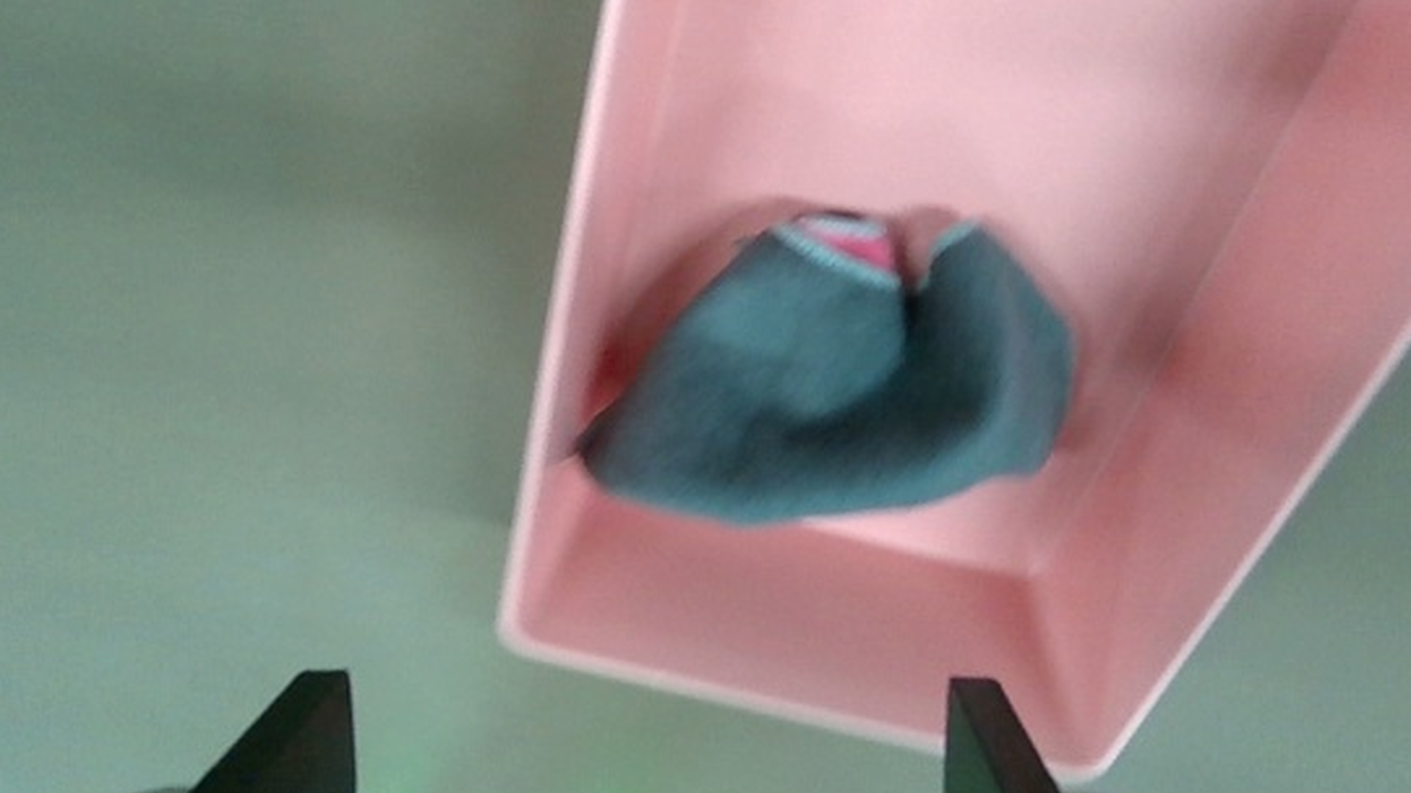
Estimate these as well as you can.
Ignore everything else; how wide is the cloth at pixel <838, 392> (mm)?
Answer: around 108 mm
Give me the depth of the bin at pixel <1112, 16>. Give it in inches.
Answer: around 13.5 in
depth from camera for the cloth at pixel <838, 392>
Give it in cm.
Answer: around 38.2 cm
